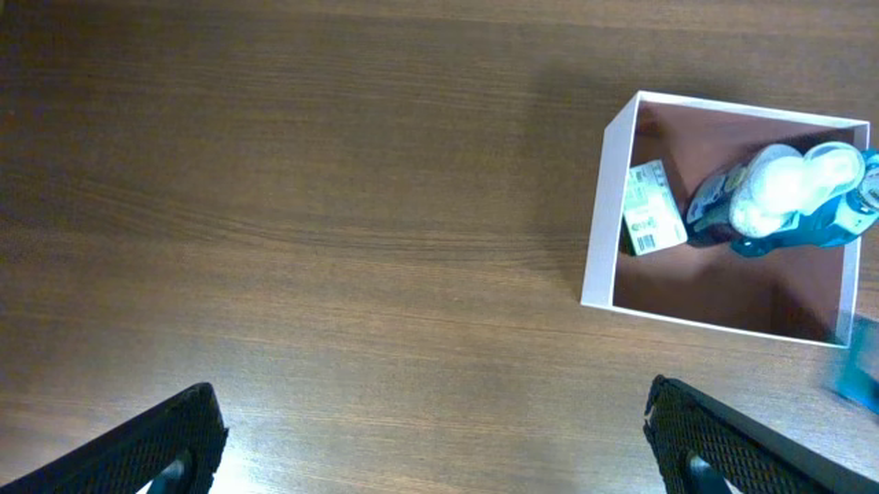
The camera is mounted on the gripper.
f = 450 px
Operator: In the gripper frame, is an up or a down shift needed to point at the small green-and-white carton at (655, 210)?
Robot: Down.
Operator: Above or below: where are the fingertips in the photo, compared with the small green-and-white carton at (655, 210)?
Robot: Below.
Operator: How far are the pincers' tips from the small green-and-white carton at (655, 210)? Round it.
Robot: 40cm.
